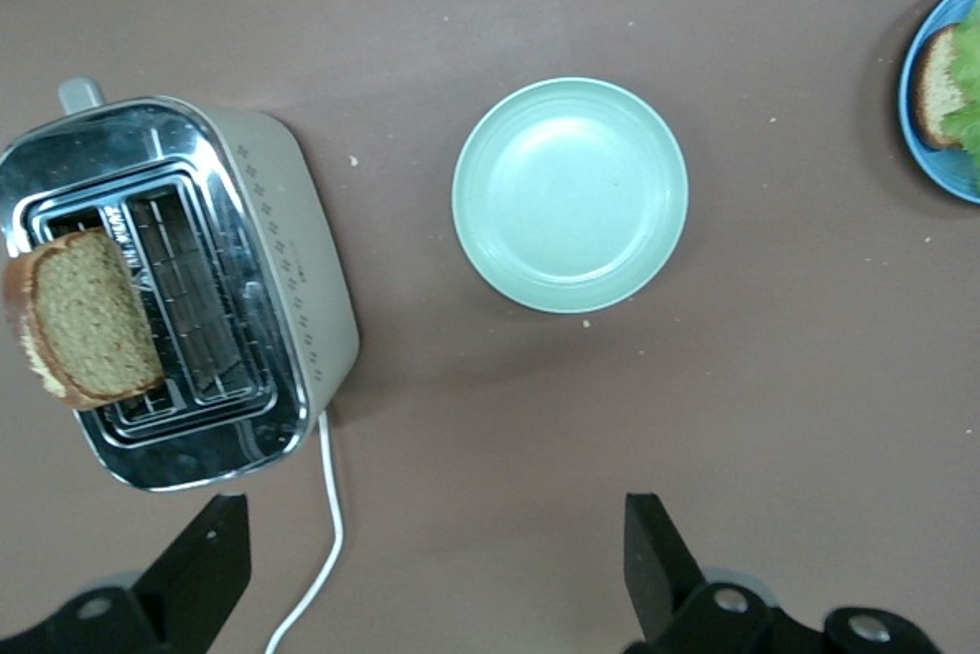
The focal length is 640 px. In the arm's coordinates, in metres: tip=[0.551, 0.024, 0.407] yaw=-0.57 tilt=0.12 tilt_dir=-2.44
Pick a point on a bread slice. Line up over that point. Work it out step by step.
Bread slice: pixel (73, 307)
Where the gripper would land: (484, 244)
Error right in the image: about -0.236 m
Error up in the image: about 0.001 m
Image right, in the arm's axes = (cos(yaw), sin(yaw)) = (cos(-0.57), sin(-0.57)) = (0.842, -0.540)
Image up, in the arm's axes = (-sin(yaw), cos(yaw)) = (0.540, 0.842)
Move = error right * image right + error up * image up = -0.236 * (0.842, -0.540) + 0.001 * (0.540, 0.842) = (-0.198, 0.128) m
Target = tip + move = (0.551, 0.024) + (-0.198, 0.128) = (0.353, 0.152) m
Length of the move = sqrt((-0.198)^2 + 0.128^2) = 0.236 m
Lined up already (within 0.02 m)? 0.236 >= 0.02, so no
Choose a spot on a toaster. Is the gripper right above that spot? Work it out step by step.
Toaster: pixel (201, 191)
Where the gripper would land: (484, 244)
Error right in the image: about -0.165 m
Error up in the image: about 0.064 m
Image right, in the arm's axes = (cos(yaw), sin(yaw)) = (cos(-0.57), sin(-0.57)) = (0.842, -0.540)
Image up, in the arm's axes = (-sin(yaw), cos(yaw)) = (0.540, 0.842)
Move = error right * image right + error up * image up = -0.165 * (0.842, -0.540) + 0.064 * (0.540, 0.842) = (-0.104, 0.143) m
Target = tip + move = (0.551, 0.024) + (-0.104, 0.143) = (0.447, 0.167) m
Length of the move = sqrt((-0.104)^2 + 0.143^2) = 0.177 m
Lined up (within 0.02 m)? 0.177 >= 0.02, so no
